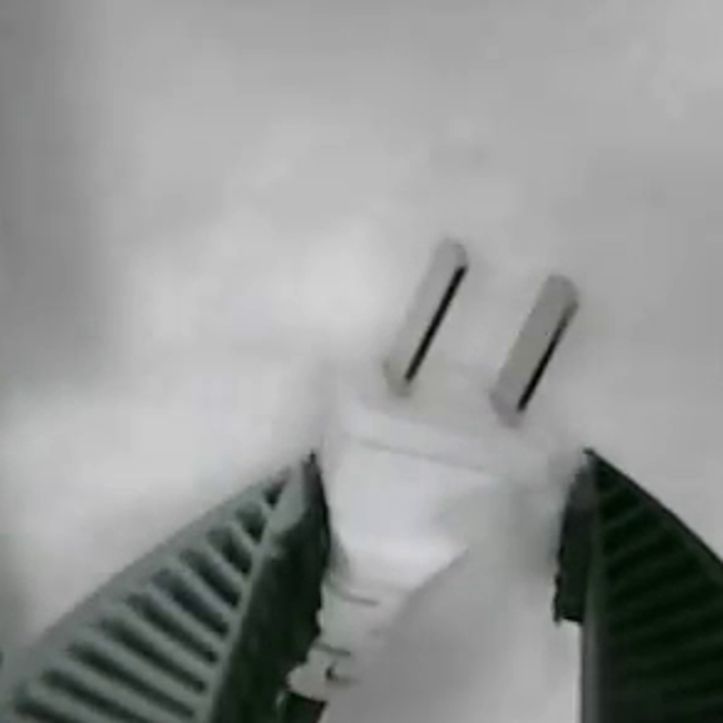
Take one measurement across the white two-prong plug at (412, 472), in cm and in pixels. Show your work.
Real size ≈ 2.1 cm
Opposite edges: (333, 418), (492, 527)
Apparent size = √((492 - 333)² + (527 - 418)²) = 193 px
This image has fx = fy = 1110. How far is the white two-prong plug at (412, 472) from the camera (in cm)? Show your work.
Depth = focal length × real size / apparent size = 1110 × 2.1 / 193 = 12.1 cm
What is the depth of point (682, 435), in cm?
13.4
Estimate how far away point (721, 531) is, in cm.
14.2
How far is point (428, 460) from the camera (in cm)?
11.3
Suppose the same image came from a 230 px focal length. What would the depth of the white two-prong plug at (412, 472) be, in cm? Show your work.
Depth = focal length × real size / apparent size = 230 × 2.1 / 193 = 2.5 cm
